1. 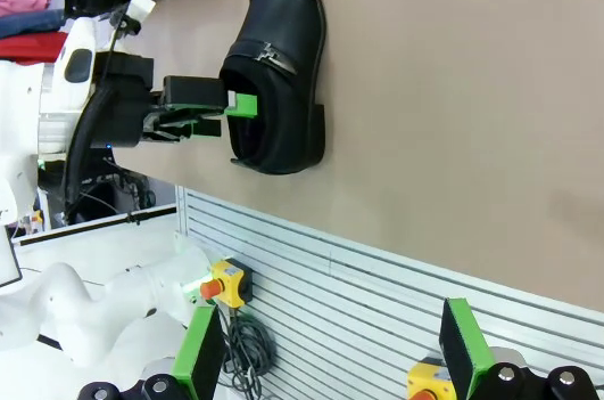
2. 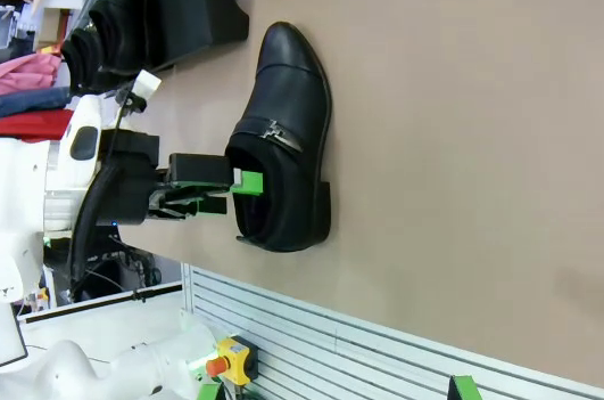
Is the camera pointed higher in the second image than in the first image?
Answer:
yes
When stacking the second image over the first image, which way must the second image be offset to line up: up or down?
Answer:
up
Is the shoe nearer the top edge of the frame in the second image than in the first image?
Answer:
no
